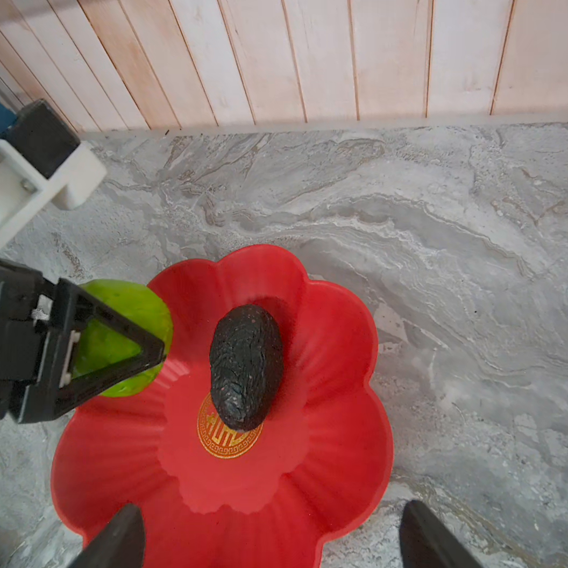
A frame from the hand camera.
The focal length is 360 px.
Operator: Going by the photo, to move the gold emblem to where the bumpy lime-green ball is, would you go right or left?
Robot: Left.
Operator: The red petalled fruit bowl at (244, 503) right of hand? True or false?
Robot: False.
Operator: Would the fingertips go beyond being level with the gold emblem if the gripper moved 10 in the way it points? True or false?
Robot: True.
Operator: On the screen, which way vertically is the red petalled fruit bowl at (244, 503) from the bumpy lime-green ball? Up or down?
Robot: Down.
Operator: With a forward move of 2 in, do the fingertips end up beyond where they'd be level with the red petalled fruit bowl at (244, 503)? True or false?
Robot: False.
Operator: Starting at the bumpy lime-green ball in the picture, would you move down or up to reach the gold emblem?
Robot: Down.
